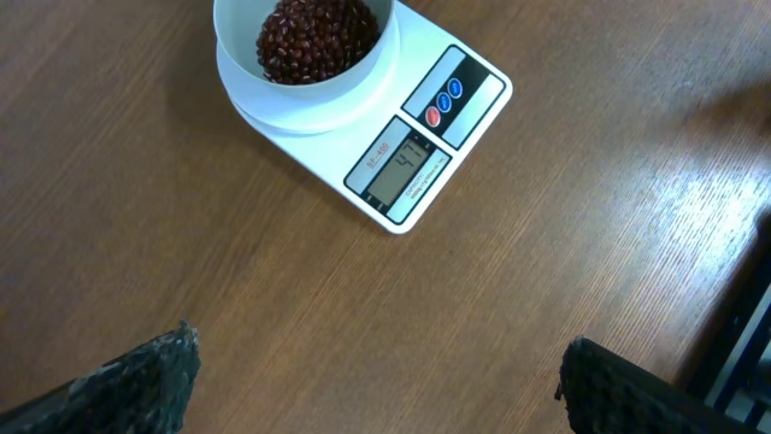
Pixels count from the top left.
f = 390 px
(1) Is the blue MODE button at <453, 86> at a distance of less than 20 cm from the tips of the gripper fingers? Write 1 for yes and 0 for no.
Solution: 0
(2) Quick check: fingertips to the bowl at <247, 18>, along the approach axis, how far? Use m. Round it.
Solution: Still 0.25 m.
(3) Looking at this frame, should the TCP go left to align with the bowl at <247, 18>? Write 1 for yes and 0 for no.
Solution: 1
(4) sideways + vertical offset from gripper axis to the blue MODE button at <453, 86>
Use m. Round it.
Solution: Move the gripper 0.05 m right and 0.03 m up.
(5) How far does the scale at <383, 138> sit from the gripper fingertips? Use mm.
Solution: About 227 mm straight-line.
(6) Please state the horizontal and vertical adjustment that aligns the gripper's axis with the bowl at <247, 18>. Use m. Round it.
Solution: The alignment correction needed for the bowl at <247, 18> in the gripper's frame is 0.10 m left and 0.08 m up.
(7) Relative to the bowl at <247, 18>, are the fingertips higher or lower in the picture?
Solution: The fingertips are lower in the picture.
